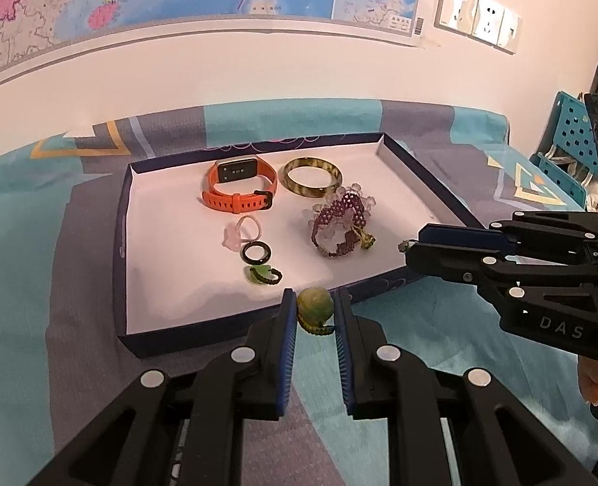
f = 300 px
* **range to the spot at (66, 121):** 26.2 cm
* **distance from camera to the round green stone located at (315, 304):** 12.1 cm
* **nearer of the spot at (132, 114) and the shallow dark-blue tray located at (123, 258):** The shallow dark-blue tray located at (123, 258)
